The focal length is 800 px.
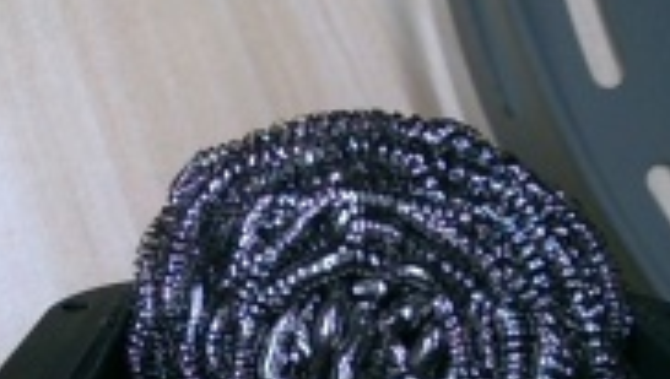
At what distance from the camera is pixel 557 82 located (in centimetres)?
19.5

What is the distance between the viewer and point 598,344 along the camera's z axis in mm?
73

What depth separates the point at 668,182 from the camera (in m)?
0.19

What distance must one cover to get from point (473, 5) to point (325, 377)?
14.4 centimetres

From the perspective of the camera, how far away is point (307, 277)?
0.231 feet

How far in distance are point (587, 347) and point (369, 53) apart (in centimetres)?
13.4

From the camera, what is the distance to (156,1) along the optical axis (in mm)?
199

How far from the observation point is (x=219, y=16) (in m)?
0.20

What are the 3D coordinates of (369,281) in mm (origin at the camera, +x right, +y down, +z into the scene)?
(3, 8, 70)

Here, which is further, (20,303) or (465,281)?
(20,303)

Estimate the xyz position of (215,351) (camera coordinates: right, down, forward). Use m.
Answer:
(-0.011, 0.015, 0.070)

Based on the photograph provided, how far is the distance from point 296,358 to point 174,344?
0.01 m

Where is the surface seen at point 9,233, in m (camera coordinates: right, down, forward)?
(-0.078, 0.011, 0.188)

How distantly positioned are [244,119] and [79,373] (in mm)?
126

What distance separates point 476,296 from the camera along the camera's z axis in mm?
71

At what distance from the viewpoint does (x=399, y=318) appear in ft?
0.23

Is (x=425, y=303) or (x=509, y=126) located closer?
(x=425, y=303)

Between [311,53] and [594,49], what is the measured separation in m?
0.07

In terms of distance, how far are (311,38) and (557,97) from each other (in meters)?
0.06

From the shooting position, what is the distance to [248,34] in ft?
0.65
